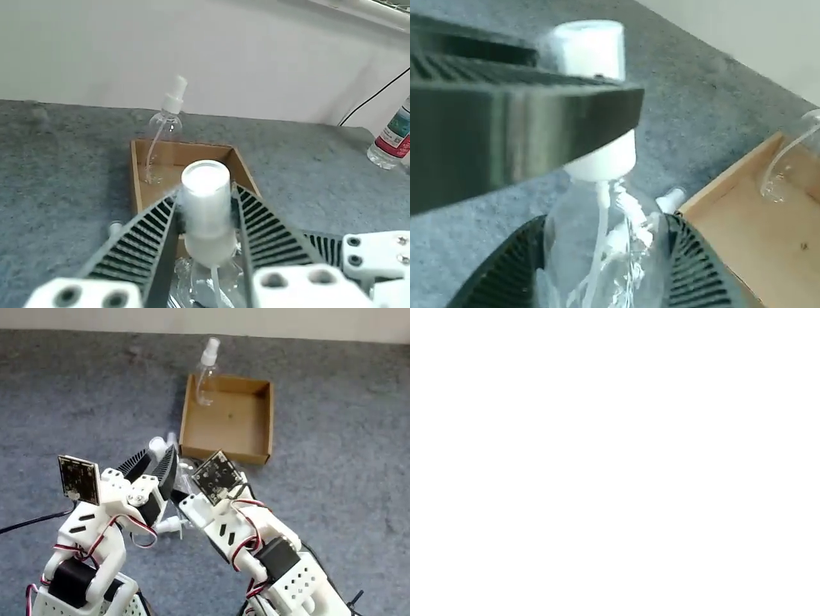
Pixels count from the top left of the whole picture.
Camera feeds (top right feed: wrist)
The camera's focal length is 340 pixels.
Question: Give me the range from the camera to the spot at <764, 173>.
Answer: 0.331 m.

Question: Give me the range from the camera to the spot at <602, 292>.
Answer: 0.109 m.

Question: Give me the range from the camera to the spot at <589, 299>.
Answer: 0.109 m.

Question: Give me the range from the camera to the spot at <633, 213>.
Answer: 0.106 m.

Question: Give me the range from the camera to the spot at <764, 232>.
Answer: 0.310 m.

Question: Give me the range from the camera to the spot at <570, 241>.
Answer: 0.107 m.

